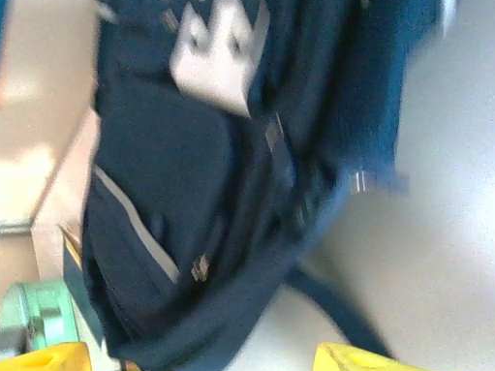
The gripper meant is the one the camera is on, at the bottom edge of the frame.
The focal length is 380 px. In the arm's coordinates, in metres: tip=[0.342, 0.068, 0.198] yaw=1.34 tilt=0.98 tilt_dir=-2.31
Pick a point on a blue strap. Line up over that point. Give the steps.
Blue strap: pixel (352, 323)
Where the gripper would land: (465, 280)
Error right in the picture ~ -0.065 m
Error up in the picture ~ -0.040 m
Picture right, in the arm's axes = (cos(yaw), sin(yaw)) = (cos(1.34), sin(1.34)) = (0.229, 0.973)
Picture up, in the arm's axes = (-sin(yaw), cos(yaw)) = (-0.973, 0.229)
Move = error right * picture right + error up * picture up = -0.065 * (0.229, 0.973) + (-0.040) * (-0.973, 0.229) = (0.024, -0.072) m
Goal = tip + move = (0.342, 0.068) + (0.024, -0.072) = (0.366, -0.004) m
Length of the move = sqrt(0.024**2 + (-0.072)**2) = 0.076 m
Lined up before moving (within 0.02 m)? 0.076 >= 0.02, so no
